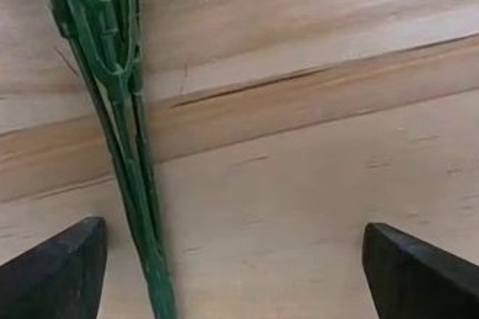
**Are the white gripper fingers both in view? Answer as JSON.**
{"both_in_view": true, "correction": "The gripper fingers are black, not white."}

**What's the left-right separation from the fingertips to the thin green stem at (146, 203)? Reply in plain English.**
Just about 0.9 inches to the left.

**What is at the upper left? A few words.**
A bundle of thin green stems

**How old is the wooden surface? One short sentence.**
I can't tell its age from the photo.

